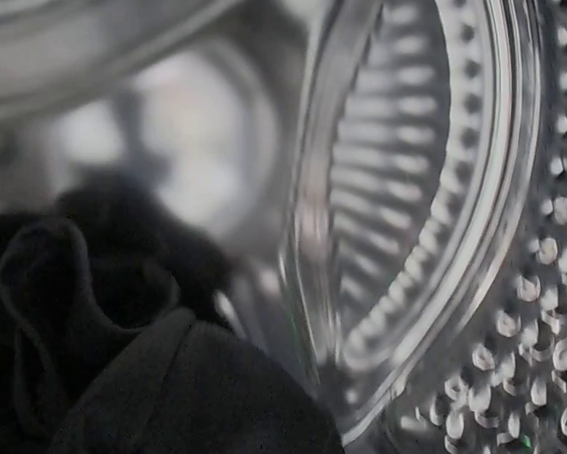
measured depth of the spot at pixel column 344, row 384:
26.4 cm.
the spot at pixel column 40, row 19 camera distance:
10.4 cm.
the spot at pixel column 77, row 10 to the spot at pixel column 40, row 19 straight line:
1.4 cm.
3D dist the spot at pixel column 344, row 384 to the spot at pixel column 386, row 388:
3.2 cm.
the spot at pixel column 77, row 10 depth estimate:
10.7 cm.
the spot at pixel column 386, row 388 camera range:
26.6 cm.
